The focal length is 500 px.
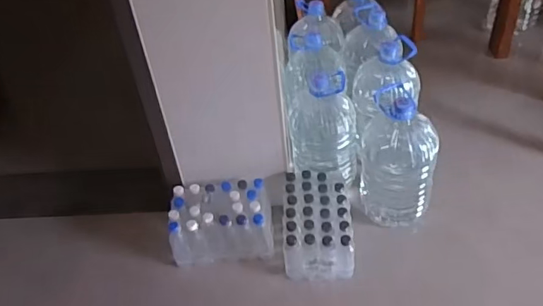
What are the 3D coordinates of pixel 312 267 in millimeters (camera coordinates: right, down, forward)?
(126, 346, 1524)

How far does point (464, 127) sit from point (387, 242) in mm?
630

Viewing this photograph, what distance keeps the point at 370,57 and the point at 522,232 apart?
2.509 ft

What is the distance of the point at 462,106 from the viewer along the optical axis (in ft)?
7.126

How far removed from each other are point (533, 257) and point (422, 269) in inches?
13.57

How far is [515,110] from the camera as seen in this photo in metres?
2.098

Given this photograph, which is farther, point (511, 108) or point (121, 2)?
point (511, 108)

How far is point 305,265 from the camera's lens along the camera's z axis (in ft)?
4.998

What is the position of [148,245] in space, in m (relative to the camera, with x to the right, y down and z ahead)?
(-0.492, 0.369, 2.001)

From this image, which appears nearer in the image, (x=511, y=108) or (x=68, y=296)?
(x=68, y=296)

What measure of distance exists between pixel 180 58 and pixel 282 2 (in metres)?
0.883

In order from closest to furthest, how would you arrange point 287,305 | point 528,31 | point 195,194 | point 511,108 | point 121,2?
point 121,2 < point 287,305 < point 195,194 < point 511,108 < point 528,31

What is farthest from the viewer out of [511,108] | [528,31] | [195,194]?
[528,31]

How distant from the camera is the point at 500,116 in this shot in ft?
6.840

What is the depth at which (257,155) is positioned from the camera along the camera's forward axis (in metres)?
1.664

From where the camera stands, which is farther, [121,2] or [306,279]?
[306,279]

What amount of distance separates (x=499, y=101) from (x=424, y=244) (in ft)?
2.574

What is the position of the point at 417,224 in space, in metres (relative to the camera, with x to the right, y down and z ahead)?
(0.529, 0.257, 1.814)

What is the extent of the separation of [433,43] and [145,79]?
1731 millimetres

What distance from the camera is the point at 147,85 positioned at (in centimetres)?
150.9

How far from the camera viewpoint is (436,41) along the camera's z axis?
2.644 meters

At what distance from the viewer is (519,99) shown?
2.140m

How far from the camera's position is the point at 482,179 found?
179.4cm
